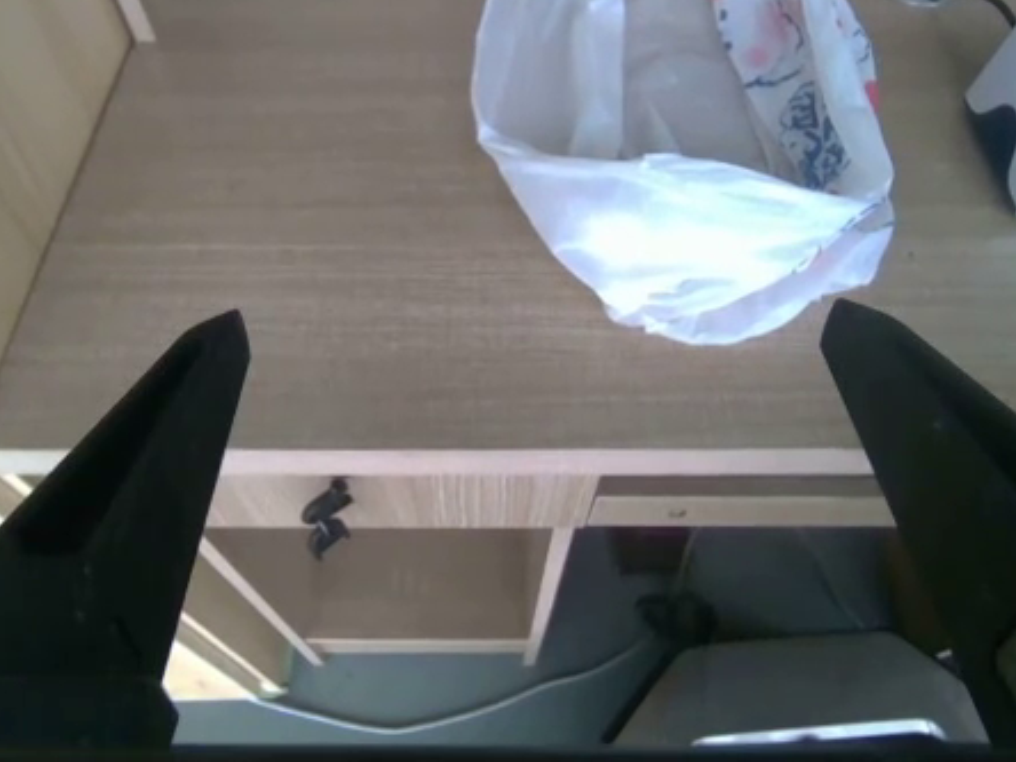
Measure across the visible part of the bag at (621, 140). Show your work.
Physical size ≈ 21.0 cm
Edge pixels: (479, 140), (882, 140)
Apparent size = 882 − 479 = 403 px
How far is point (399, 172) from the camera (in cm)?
46.2
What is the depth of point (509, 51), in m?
0.463
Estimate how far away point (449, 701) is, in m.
0.949
